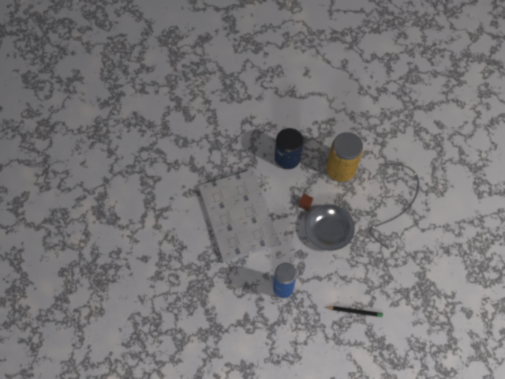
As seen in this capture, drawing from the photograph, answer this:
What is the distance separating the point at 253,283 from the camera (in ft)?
5.272

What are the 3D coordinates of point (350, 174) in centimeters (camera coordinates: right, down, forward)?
(26.8, -4.0, 169.9)

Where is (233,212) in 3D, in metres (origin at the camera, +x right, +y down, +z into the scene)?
(-0.052, 0.060, 1.675)

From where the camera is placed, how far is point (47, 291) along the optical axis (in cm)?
159.3

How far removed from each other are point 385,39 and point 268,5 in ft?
1.270

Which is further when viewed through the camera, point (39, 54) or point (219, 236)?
point (39, 54)

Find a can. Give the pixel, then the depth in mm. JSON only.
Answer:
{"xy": [284, 279], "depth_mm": 1473}

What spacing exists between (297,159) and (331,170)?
0.097 metres

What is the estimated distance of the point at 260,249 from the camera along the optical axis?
1.631 meters

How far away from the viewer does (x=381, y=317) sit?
156.6 cm

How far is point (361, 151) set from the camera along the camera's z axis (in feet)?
5.362

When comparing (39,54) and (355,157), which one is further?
(39,54)

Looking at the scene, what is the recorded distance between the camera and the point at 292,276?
1477 millimetres

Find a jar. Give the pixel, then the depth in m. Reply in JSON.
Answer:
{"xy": [344, 156], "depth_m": 1.609}

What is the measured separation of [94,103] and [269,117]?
51.7 centimetres

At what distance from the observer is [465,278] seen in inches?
63.70

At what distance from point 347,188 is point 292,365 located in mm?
506

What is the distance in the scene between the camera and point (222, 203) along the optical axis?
1686mm

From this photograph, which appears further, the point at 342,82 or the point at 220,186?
the point at 342,82
